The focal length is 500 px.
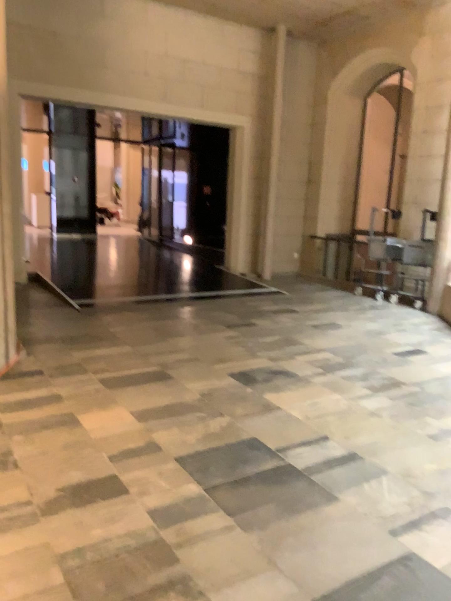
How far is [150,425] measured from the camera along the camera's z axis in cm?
334

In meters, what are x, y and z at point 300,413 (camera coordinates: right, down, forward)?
(0.54, 0.84, 3.64)

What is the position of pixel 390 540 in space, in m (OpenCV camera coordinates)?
(0.75, 1.11, 2.30)

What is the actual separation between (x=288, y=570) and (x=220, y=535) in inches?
13.9

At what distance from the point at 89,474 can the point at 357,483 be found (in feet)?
4.83

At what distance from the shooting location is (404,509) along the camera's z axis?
8.30 feet

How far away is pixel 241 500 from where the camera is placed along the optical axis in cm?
254

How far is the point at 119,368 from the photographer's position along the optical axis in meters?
4.37

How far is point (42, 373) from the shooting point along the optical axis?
165 inches

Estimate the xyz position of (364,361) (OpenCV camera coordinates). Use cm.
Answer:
(136, 62, 490)

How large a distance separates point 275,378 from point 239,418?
0.90 meters

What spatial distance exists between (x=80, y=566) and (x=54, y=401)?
69.6 inches

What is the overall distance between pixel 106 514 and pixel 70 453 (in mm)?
661

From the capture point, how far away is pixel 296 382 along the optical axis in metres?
4.25

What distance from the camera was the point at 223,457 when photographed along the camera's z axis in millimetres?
2953

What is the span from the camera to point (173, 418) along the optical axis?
346 centimetres

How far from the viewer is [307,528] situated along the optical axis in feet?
7.70
